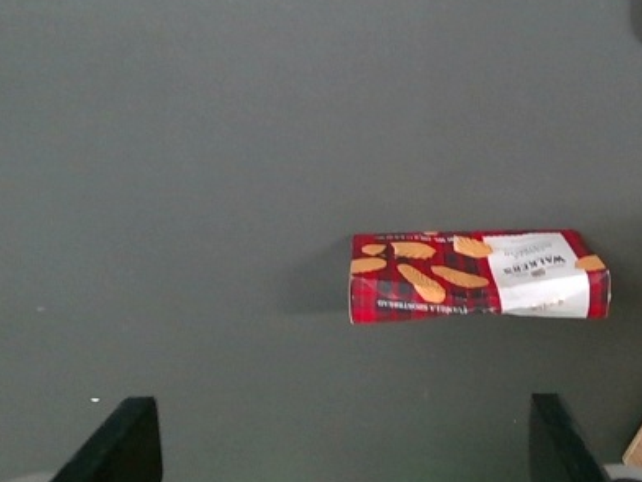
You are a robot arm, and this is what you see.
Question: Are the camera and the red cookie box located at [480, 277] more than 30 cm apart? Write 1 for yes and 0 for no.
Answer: 1

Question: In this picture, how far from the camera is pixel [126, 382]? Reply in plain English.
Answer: Estimated at 67.9 cm.

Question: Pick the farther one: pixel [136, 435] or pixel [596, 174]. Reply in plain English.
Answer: Pixel [596, 174] is deeper.

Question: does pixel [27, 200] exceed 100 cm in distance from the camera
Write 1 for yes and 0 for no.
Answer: 0

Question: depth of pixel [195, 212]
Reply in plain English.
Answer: Close to 61.4 cm.

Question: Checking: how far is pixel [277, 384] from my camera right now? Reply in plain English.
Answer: 66.4 cm from the camera.

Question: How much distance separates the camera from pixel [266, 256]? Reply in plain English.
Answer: Estimated at 62.2 cm.

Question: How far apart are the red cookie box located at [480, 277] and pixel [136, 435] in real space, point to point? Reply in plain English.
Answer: roughly 42.4 cm

